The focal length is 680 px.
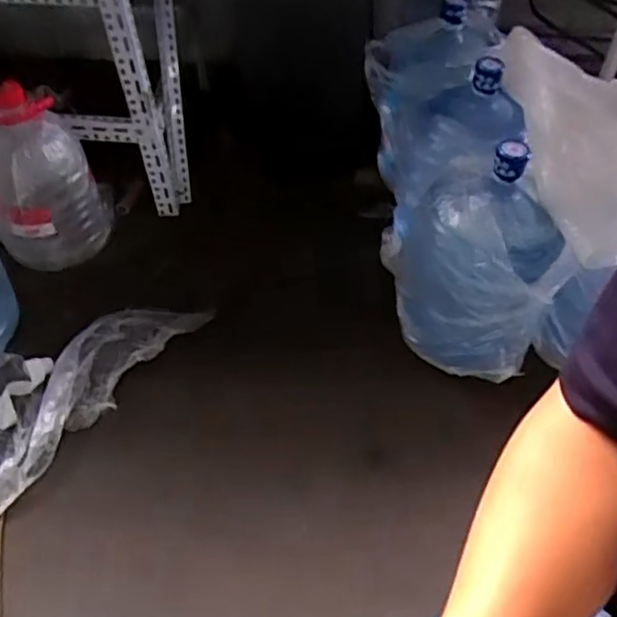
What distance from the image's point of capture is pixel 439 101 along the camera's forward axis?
55.47 inches

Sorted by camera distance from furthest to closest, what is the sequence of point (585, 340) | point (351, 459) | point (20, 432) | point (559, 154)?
point (351, 459) → point (20, 432) → point (559, 154) → point (585, 340)

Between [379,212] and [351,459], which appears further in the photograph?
[379,212]

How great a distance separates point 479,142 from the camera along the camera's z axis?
1.37 meters

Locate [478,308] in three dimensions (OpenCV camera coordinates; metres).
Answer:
(0.308, -0.001, 1.238)

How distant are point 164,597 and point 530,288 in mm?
832

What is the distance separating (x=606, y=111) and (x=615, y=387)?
132.4 cm

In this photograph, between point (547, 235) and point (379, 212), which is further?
point (379, 212)

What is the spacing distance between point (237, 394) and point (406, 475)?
1.445 feet

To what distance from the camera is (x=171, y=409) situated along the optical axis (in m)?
1.50

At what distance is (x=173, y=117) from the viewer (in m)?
1.67

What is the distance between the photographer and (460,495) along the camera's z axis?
1390mm

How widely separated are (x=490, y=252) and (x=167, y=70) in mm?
922

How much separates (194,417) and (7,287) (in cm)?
49.4

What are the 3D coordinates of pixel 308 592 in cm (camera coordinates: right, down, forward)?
(0.0, 50.6, 123.9)

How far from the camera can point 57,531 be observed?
118.9 centimetres

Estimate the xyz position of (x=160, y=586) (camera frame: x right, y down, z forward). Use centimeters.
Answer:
(-25.4, 47.7, 119.2)

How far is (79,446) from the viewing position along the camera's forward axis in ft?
4.31

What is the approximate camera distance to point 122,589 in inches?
45.83

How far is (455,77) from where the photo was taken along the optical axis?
1.51 meters

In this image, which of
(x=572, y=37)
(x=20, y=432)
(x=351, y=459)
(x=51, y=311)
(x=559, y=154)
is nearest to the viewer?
(x=559, y=154)

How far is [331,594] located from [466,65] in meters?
1.13
